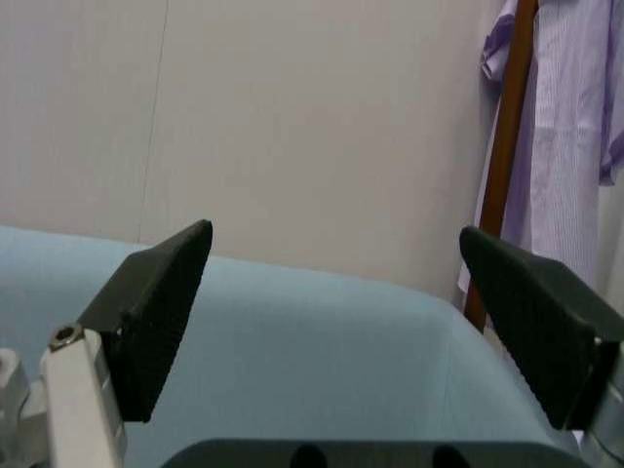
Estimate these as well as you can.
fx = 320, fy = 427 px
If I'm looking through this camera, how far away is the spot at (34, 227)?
40.8 cm
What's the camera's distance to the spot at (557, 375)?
8.4 cm
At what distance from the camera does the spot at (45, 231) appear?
40.5 cm
